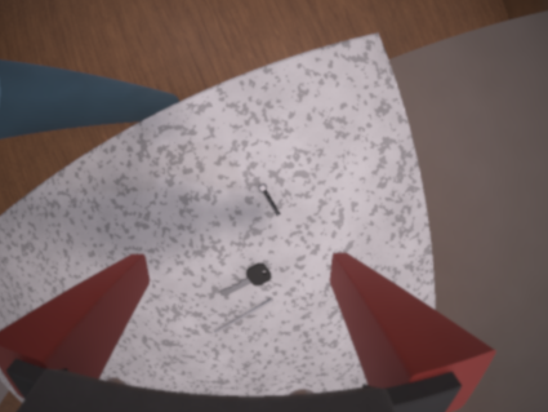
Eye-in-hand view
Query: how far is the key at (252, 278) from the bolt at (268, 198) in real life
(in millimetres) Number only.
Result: 74
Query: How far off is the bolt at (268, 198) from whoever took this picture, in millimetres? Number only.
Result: 219
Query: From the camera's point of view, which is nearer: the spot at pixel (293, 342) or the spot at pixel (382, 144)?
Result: spot at pixel (382, 144)
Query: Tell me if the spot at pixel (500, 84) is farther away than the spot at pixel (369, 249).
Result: yes
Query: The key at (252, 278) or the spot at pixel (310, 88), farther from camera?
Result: key at (252, 278)
